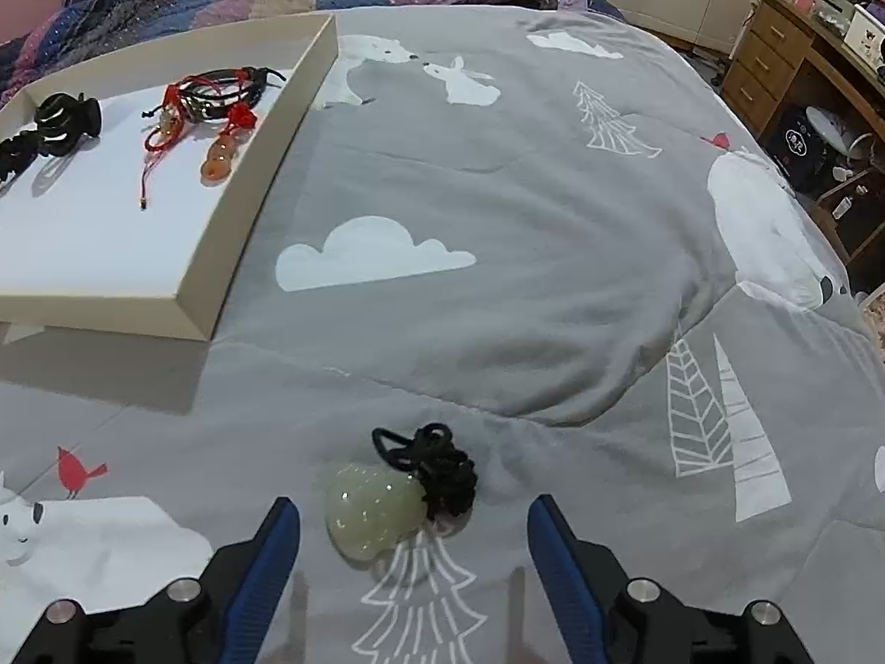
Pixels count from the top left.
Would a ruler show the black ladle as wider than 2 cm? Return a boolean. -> I can't find the black ladle in this picture.
Give a pixel on the pale green pendant, and its distance along the optical axis in cm. -> column 369, row 510, 14.3 cm
Give a pixel on a grey bedspread, and its distance along the optical axis in cm. -> column 483, row 211, 19.1 cm
